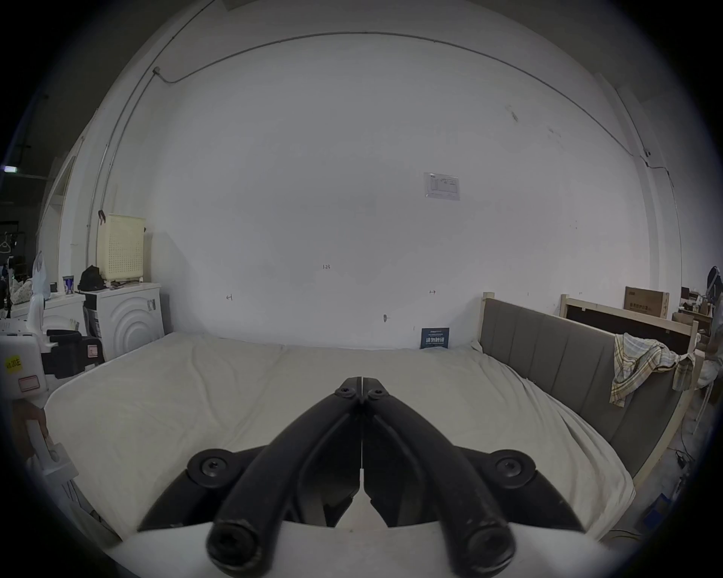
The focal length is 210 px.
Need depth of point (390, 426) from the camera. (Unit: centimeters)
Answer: 6.9 cm from the camera.
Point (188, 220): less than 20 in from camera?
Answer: no
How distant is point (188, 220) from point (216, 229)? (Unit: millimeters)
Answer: I'd say 305 mm.
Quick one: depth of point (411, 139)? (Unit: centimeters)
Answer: 110.7 cm or so.
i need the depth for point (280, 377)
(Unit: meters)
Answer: That's 0.784 m.
